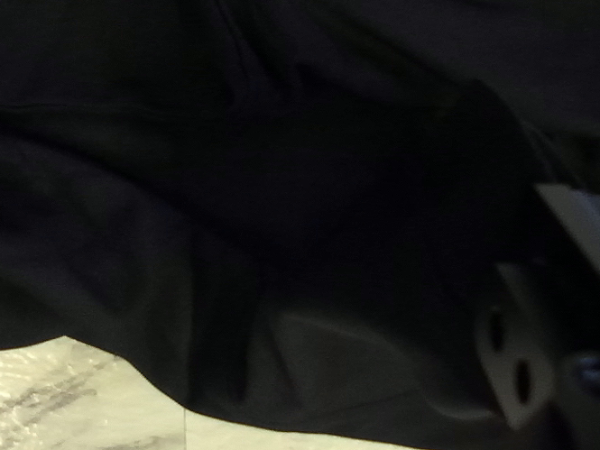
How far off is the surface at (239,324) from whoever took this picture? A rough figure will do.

328 millimeters

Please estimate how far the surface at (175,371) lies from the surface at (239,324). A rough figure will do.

29 millimeters

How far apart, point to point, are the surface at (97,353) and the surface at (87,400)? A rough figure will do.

18 millimeters

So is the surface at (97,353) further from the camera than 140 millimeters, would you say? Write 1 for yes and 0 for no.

1

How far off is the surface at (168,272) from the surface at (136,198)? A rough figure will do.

27 millimeters

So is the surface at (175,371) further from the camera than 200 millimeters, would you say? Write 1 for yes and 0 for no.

1

